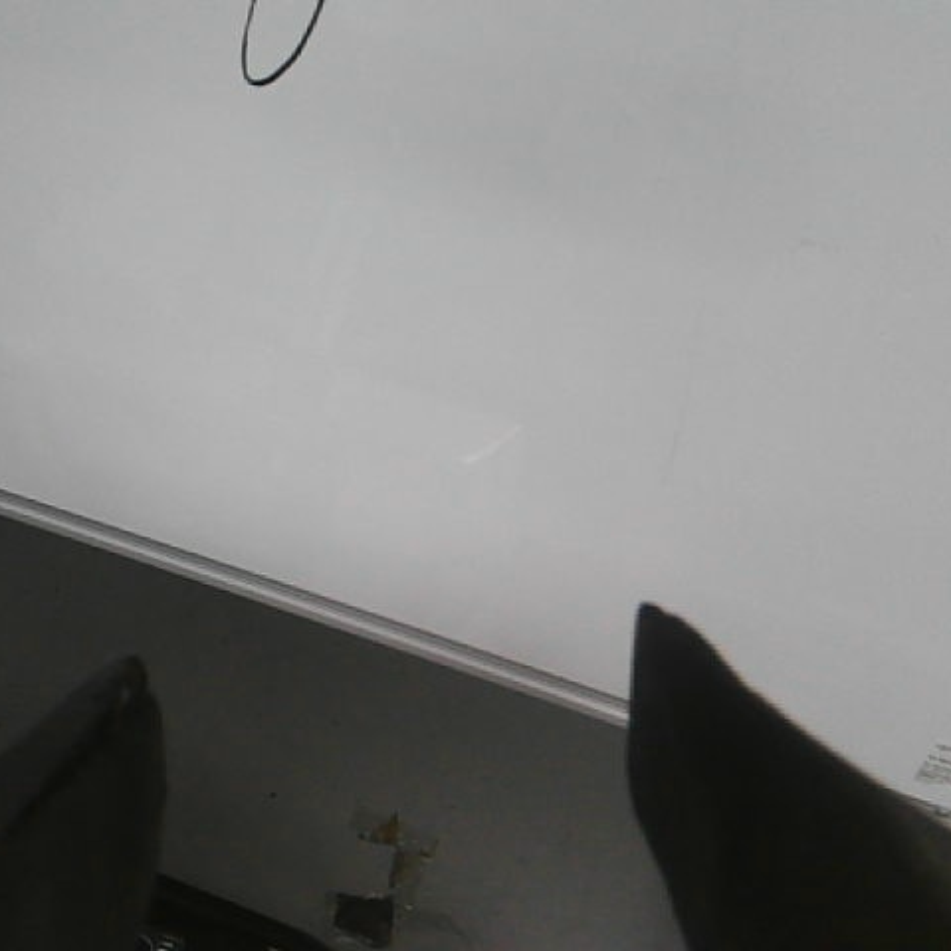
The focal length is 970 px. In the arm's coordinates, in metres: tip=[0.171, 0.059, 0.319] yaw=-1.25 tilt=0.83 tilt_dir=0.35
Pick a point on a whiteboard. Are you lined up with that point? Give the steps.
Whiteboard: pixel (504, 327)
Spot straight below the gripper: (435, 927)
Error right in the image ≈ 0.038 m
Error up in the image ≈ 0.203 m
Image right, in the arm's axes = (cos(yaw), sin(yaw)) = (cos(-1.25), sin(-1.25)) = (0.315, -0.949)
Image up, in the arm's axes = (-sin(yaw), cos(yaw)) = (0.949, 0.315)
Move = error right × image right + error up × image up = 0.038 × (0.315, -0.949) + 0.203 × (0.949, 0.315) = (0.205, 0.028) m
Target = tip + move = (0.171, 0.059) + (0.205, 0.028) = (0.376, 0.087) m
Length of the move = √(0.205² + 0.028²) = 0.207 m
Lined up (within 0.02 m)? 0.207 ≥ 0.02, so no
